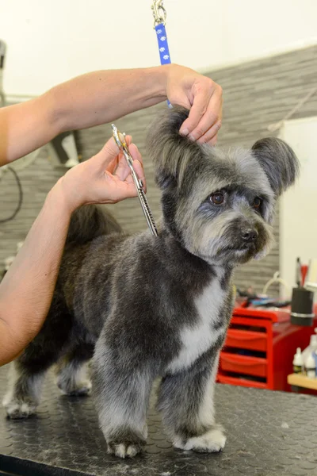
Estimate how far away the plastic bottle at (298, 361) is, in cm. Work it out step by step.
Endpoints: (298, 347), (298, 373)
Physical span ≈ 11.1 cm
Apparent span = 373 − 347 = 26 px
Focal length ≈ 530 px
Depth = focal length × physical span / apparent span = 530 × 11.1 / 26 = 226.3 cm
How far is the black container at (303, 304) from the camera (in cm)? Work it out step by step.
Endpoints: (303, 287), (301, 325)
Physical span ≈ 17.4 cm
Apparent span = √((303 − 301)² + (325 − 287)²) = 38 px
Depth = focal length × physical span / apparent span = 530 × 17.4 / 38 = 242.7 cm
